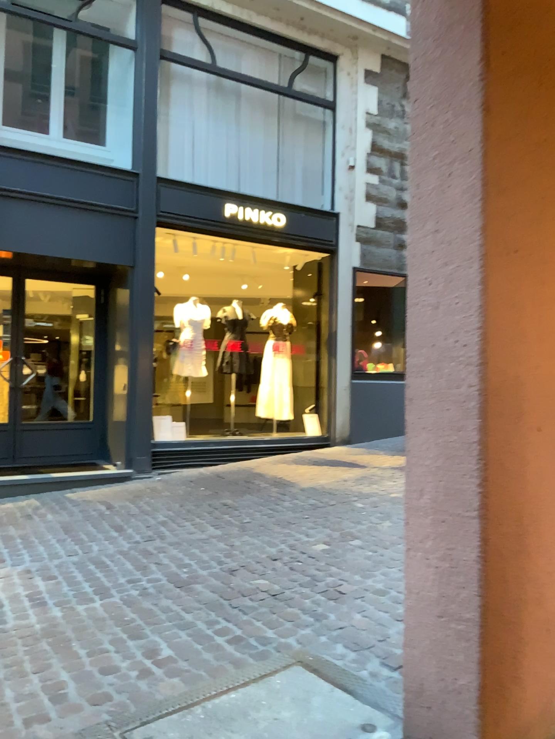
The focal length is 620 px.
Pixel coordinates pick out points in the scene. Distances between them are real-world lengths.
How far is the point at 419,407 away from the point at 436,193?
0.65 meters

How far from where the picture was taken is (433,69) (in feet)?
6.20

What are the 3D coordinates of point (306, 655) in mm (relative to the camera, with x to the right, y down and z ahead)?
(121, 1186, 2496)

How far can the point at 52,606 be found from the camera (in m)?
3.15

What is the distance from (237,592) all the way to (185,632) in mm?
491

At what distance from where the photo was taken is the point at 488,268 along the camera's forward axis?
5.82 feet

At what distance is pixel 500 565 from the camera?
1.75 meters

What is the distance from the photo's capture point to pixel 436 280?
1855 mm

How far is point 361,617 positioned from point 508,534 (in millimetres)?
1284

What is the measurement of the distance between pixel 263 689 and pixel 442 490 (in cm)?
108

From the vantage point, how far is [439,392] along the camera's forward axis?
5.99 feet

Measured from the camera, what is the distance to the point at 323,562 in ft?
11.7

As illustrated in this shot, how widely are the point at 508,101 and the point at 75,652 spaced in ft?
8.67

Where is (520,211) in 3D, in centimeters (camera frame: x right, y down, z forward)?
(71, -44, 179)

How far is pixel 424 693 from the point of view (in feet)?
5.97

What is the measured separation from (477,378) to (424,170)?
2.18ft

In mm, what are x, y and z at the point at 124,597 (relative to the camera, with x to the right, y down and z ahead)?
(-789, 1227, 3215)

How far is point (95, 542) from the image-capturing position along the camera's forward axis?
4.26 m
